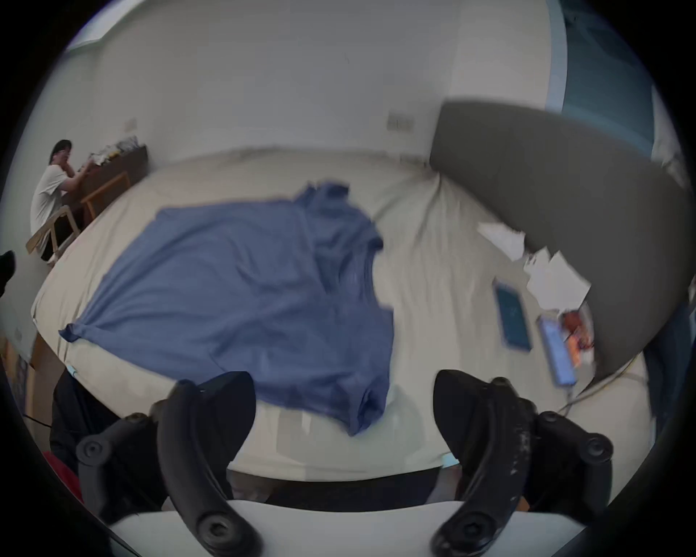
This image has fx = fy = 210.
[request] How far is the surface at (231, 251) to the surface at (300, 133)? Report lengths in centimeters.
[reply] Looks like 118.2 centimeters.
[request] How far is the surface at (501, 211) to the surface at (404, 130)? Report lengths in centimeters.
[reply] Looks like 90.4 centimeters.
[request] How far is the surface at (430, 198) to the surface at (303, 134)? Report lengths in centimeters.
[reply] Looks like 104.1 centimeters.
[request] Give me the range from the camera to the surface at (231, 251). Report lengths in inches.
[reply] Depth: 11.8 inches.
